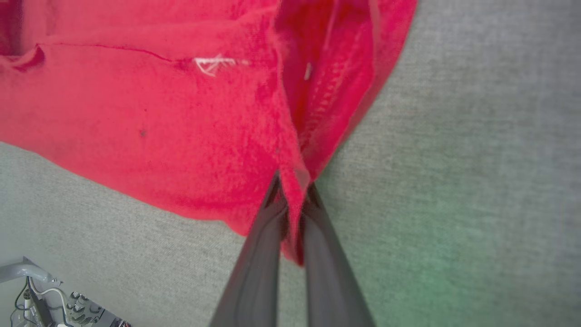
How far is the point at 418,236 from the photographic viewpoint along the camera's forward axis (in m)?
0.077

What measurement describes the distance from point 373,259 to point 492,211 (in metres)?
0.041

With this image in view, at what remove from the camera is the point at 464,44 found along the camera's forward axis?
6.6cm

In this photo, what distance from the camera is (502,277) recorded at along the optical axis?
2.66 inches

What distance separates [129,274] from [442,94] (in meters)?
0.191

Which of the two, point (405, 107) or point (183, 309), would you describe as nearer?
point (405, 107)

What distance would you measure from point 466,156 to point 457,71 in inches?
1.06

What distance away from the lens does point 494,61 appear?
6.3 centimetres

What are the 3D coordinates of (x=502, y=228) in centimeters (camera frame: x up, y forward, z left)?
(-2.1, 6.6, -6.7)

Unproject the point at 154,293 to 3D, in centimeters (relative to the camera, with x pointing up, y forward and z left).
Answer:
(-8.0, 13.2, 8.2)

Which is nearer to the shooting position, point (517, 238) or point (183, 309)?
point (517, 238)

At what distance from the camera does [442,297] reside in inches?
2.92

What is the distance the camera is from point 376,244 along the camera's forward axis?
8.2 cm

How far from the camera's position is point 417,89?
0.240 feet

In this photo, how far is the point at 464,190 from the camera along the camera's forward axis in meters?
0.070

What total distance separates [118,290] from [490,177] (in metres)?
0.212

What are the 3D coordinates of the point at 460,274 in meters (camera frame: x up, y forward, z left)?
(-0.038, 0.072, -0.057)

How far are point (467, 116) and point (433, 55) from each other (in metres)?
0.022

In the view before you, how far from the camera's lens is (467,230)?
70mm
